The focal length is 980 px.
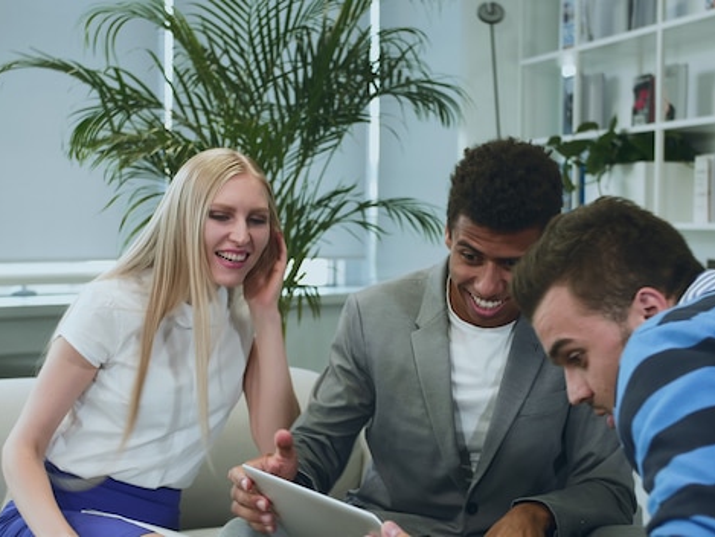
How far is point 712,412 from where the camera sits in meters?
0.85

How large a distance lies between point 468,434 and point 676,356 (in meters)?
0.98

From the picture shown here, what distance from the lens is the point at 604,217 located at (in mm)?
1164

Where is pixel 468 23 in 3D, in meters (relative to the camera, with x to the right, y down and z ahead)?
(0.52, -1.14, 4.55)

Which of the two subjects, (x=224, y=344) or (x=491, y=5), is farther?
(x=491, y=5)

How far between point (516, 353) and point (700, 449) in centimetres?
98

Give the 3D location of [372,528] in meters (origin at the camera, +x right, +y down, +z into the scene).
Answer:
(0.02, 0.36, 1.36)

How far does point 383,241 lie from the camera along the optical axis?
5.26 meters

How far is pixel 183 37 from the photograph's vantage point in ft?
10.6

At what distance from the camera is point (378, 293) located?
6.43ft

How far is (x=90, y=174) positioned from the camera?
4.29 m

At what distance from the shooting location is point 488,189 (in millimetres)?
1743

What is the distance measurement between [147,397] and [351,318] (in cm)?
43

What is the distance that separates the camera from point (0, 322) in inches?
160

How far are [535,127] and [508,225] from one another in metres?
2.97

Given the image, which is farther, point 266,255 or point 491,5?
point 491,5

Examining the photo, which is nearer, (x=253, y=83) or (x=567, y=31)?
(x=253, y=83)

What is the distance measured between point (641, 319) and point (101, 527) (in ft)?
3.74

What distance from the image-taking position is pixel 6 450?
1779mm

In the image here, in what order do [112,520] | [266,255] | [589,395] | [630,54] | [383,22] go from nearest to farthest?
1. [589,395]
2. [112,520]
3. [266,255]
4. [630,54]
5. [383,22]

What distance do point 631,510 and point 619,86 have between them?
2.80 meters

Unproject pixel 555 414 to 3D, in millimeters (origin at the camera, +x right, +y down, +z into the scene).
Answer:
(367, 270, 1803)

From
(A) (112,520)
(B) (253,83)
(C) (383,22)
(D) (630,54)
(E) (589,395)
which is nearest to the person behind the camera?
(E) (589,395)
